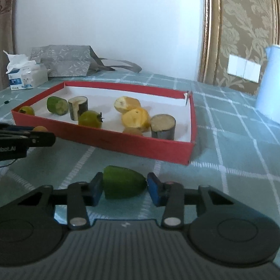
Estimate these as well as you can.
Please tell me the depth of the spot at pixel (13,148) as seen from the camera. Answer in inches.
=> 3.9 in
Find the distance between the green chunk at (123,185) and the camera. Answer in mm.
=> 142 mm
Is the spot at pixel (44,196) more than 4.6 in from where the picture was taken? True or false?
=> false
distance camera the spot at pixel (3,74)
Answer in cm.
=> 77.6 cm
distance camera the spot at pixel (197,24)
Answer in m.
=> 0.589 m
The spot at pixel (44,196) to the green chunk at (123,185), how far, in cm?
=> 8.3 cm
